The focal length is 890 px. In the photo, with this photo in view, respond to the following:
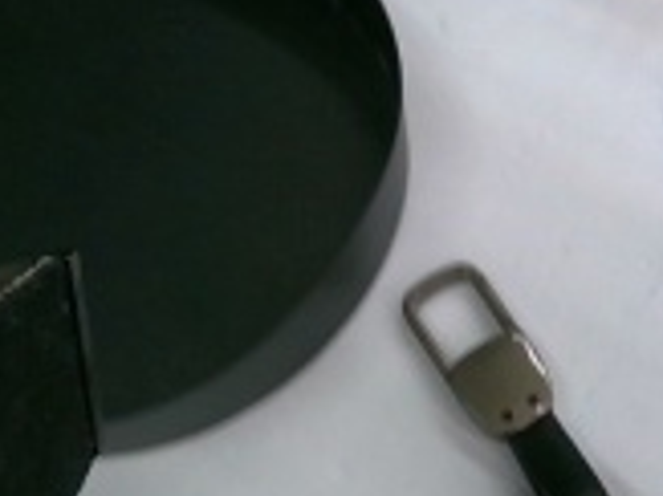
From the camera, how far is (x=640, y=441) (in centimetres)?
19.3

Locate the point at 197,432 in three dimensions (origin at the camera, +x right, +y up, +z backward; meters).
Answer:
(-0.030, -0.043, -0.208)

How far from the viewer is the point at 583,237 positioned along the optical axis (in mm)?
214

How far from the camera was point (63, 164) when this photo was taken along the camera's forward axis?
0.801 ft

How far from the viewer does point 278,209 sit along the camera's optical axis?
229 mm

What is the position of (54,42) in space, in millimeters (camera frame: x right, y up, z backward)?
(-78, 59, -262)

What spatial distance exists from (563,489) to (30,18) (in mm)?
199

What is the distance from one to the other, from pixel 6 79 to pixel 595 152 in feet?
0.541

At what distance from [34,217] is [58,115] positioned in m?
0.031

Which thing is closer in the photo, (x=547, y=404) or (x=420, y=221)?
(x=547, y=404)

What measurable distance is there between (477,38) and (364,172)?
5.3 centimetres

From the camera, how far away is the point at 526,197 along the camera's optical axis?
0.221 meters

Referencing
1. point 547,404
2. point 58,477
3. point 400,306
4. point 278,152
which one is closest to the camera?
point 58,477

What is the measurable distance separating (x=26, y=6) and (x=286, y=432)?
152mm

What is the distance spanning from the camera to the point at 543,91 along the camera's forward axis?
0.233 metres

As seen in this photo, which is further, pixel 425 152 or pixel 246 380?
pixel 425 152

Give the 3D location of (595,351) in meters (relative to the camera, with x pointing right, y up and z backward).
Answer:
(0.062, -0.024, -0.203)

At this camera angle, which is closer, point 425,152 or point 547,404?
point 547,404

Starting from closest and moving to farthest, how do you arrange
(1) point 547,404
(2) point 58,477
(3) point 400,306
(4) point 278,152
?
(2) point 58,477 < (1) point 547,404 < (3) point 400,306 < (4) point 278,152

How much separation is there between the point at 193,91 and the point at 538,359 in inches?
4.70

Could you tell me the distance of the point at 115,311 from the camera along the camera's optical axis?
22.4 centimetres

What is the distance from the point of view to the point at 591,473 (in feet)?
0.597

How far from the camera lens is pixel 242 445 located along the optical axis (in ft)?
0.680
